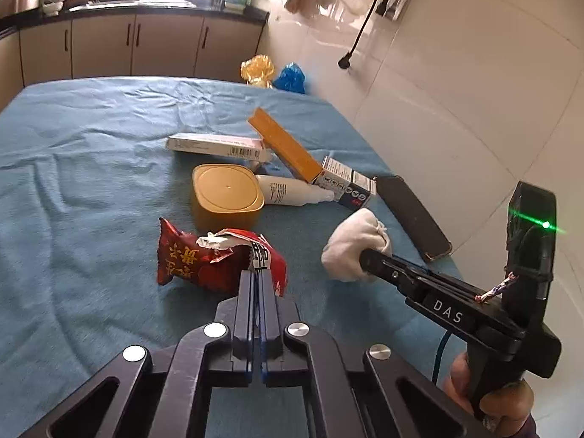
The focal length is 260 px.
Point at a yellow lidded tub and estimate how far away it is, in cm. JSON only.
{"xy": [226, 195], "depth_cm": 23.5}
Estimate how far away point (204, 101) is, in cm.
41.5
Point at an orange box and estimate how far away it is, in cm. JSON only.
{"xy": [286, 146], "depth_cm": 28.5}
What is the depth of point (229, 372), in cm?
6.4
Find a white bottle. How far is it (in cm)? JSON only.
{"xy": [288, 190], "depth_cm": 27.4}
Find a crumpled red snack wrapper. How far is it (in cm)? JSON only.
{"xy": [207, 263], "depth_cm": 16.3}
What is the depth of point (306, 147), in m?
0.395
